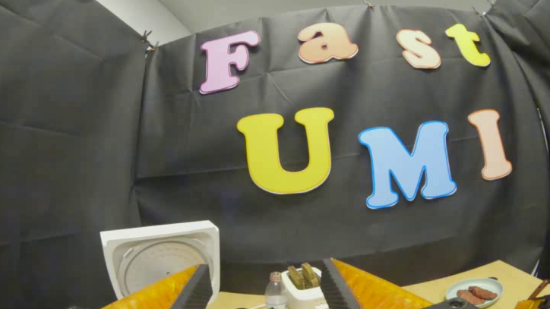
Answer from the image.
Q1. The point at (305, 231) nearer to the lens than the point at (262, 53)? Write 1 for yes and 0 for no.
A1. 1

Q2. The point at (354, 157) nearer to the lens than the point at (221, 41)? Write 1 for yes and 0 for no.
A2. 1

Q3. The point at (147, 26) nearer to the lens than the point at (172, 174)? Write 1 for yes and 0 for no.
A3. 0

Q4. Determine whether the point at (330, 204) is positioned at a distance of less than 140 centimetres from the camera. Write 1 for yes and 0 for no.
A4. 1

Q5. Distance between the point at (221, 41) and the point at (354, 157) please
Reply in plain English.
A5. Straight-line distance, the point at (221, 41) to the point at (354, 157): 91.3 centimetres.

